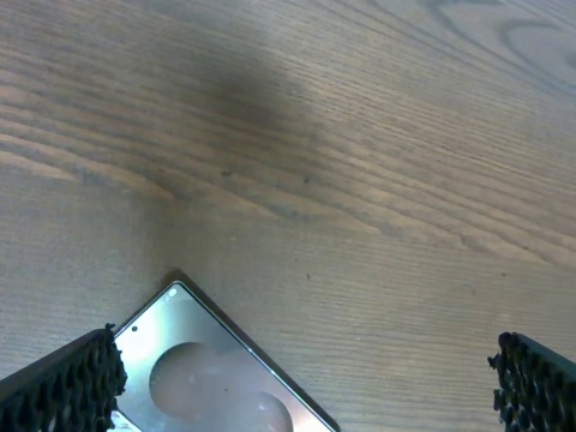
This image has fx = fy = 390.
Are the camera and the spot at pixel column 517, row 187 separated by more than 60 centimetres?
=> no
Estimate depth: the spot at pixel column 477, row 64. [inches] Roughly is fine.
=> 15 inches
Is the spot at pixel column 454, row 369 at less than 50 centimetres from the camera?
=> yes
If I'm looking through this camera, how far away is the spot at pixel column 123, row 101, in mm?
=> 286 millimetres
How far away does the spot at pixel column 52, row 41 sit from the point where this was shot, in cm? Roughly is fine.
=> 28 centimetres
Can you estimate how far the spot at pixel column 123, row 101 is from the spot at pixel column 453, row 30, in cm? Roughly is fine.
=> 33 centimetres
